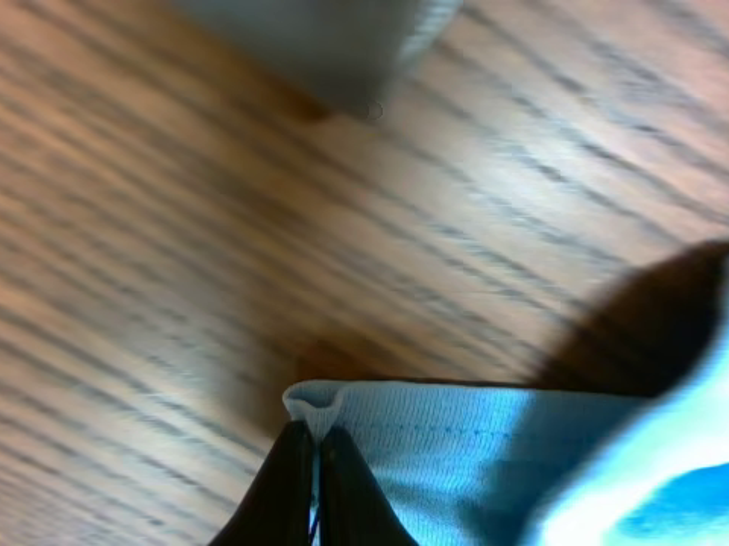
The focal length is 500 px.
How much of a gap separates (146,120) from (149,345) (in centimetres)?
4.1

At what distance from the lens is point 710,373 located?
0.288 feet

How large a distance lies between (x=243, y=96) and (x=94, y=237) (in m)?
0.037

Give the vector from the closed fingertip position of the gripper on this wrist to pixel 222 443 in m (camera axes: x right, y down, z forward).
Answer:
(-0.019, 0.000, 0.002)

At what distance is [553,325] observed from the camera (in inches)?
3.67

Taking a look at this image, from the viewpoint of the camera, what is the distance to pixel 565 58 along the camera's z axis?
8.2 centimetres

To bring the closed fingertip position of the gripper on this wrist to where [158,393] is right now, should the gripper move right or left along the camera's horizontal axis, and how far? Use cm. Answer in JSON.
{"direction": "left", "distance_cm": 3.1}

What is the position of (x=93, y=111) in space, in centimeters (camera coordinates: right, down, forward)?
(-4.6, -2.8, 8.0)

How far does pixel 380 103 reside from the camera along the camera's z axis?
8.2 centimetres

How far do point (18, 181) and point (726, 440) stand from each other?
0.433 feet

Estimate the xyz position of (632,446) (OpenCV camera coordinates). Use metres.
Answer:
(0.048, 0.031, 0.092)

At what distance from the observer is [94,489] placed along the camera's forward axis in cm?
9.8

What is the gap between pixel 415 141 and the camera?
0.084 metres

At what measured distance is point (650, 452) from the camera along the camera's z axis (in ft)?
0.302

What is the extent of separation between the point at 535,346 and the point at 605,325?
0.042ft

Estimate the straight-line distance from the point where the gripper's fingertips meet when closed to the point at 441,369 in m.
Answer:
0.029

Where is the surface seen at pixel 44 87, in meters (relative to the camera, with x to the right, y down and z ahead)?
(-0.054, -0.032, 0.079)

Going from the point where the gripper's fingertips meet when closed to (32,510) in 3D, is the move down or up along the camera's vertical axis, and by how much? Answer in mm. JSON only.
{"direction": "down", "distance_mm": 18}

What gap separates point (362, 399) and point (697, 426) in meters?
0.058

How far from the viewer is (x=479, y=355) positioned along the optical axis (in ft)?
0.310

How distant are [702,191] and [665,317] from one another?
2.3 cm

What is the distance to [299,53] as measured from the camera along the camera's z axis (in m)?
0.080
